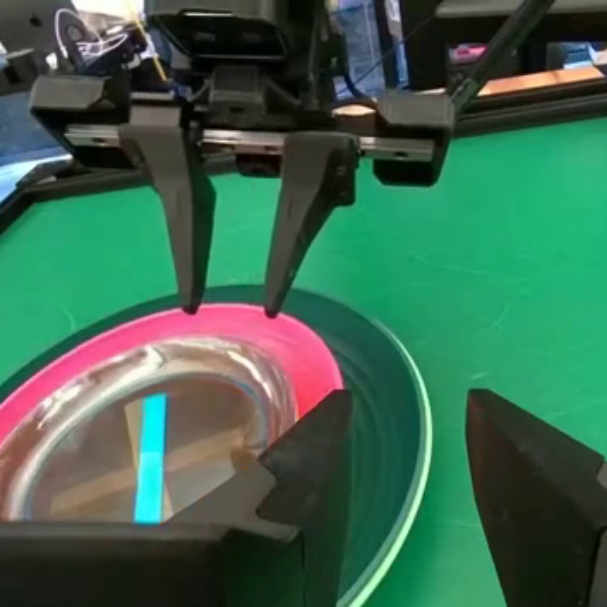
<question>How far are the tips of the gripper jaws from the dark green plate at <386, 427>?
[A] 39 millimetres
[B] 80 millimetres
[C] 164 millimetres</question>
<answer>[C] 164 millimetres</answer>
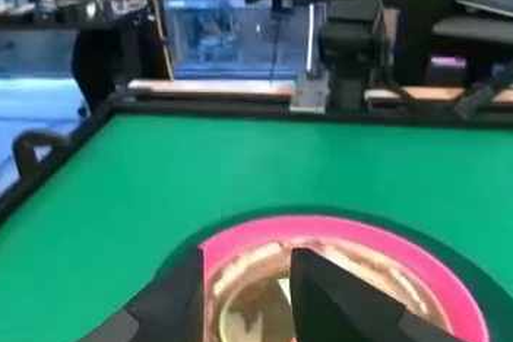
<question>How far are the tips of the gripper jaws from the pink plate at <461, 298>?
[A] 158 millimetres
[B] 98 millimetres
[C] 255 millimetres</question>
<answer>[C] 255 millimetres</answer>
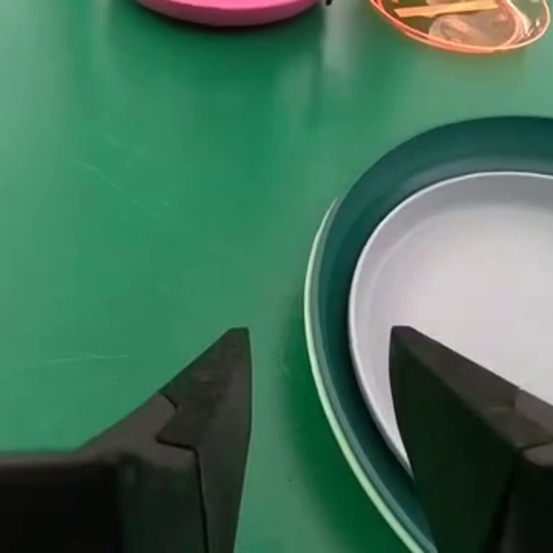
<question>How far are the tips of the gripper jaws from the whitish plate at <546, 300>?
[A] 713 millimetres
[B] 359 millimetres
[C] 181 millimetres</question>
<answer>[C] 181 millimetres</answer>
